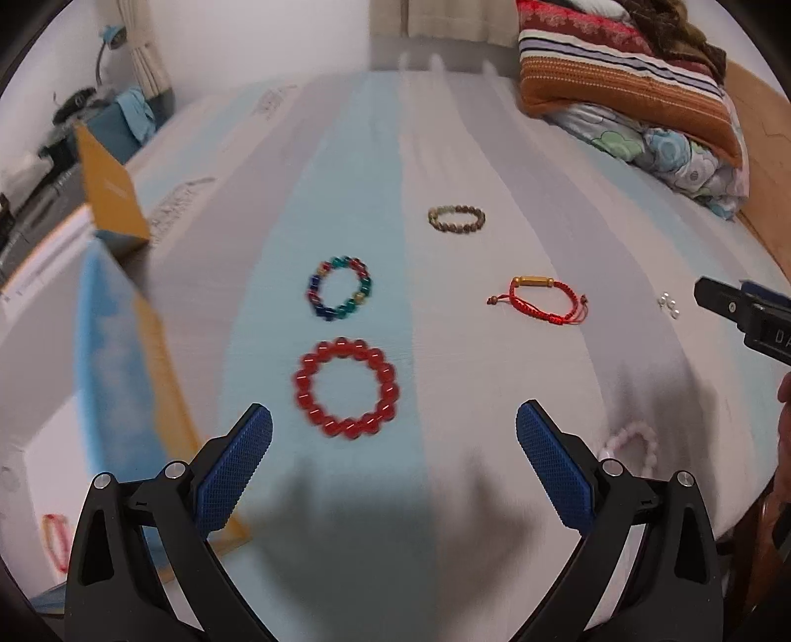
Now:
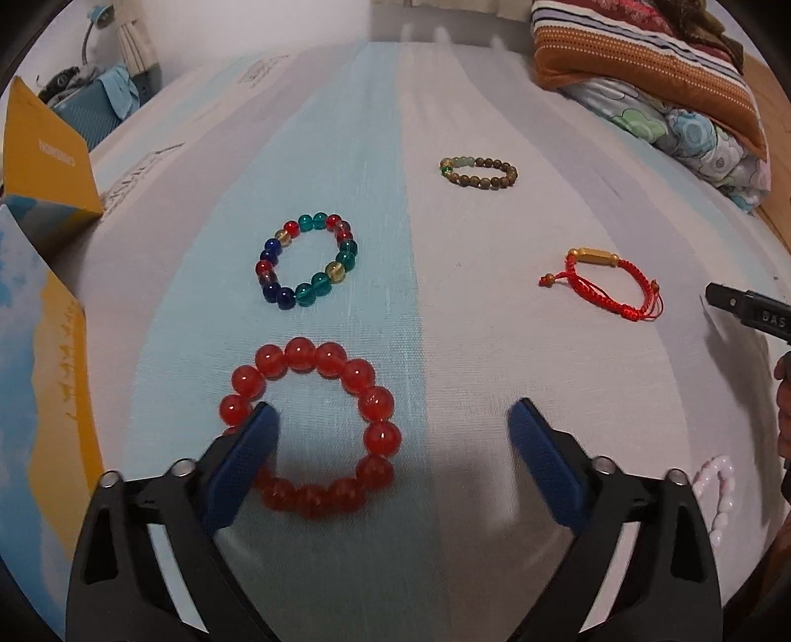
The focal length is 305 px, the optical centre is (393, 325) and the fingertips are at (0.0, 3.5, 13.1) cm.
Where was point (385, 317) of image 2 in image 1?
[391, 325]
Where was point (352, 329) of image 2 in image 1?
[371, 332]
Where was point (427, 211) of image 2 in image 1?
[417, 253]
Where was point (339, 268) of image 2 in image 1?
[362, 296]
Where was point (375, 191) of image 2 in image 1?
[382, 238]
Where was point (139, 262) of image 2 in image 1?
[207, 286]
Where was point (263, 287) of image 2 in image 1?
[313, 307]
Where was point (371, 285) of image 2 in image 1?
[381, 305]
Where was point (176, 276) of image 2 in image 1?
[244, 298]
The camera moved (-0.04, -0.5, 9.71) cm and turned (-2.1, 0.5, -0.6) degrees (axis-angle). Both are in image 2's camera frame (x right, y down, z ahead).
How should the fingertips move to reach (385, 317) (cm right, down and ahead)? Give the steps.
Match in image 1: (391, 325)
Lens distortion: small
With the camera's turn undone = (391, 325) rotated by (2.1, -0.5, 0.6) degrees = (388, 314)
Parallax in x = 388 - 385 = 3 px, too small to triangulate
Depth ~ 13.9 cm
Right of the camera = (x - centre x) * depth / focal length = (385 - 393) * 13.9 / 305 = -0.4 cm
Down from the camera = (y - centre y) * depth / focal length = (317 - 325) * 13.9 / 305 = -0.4 cm
Offset = (right, down, depth) - fingertips = (-0.4, -0.4, 13.9) - (0.0, 3.5, 13.1) = (-0.4, -3.9, 0.8) cm
Between the fingers? no
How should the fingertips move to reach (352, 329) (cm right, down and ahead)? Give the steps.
Match in image 1: (371, 332)
Lens distortion: small
With the camera's turn undone = (371, 332) rotated by (2.1, -0.5, 0.6) degrees = (368, 321)
Parallax in x = 368 - 352 = 16 px
Pixels from centre = 368 - 393 = -25 px
Depth = (focal length * move right - pixels from centre * move ahead) / parallax = (305 * (-0.04) - (-25) * 9.71) / 16 = (-12.2 - (-242.75)) / 16 = 230.55 / 16 = 14.4 cm
Right of the camera = (x - centre x) * depth / focal length = (352 - 393) * 14.4 / 305 = -1.9 cm
Down from the camera = (y - centre y) * depth / focal length = (329 - 325) * 14.4 / 305 = 0.2 cm
Offset = (right, down, depth) - fingertips = (-1.9, 0.2, 14.4) - (0.0, 3.5, 13.1) = (-1.9, -3.3, 1.3) cm
Between the fingers? no
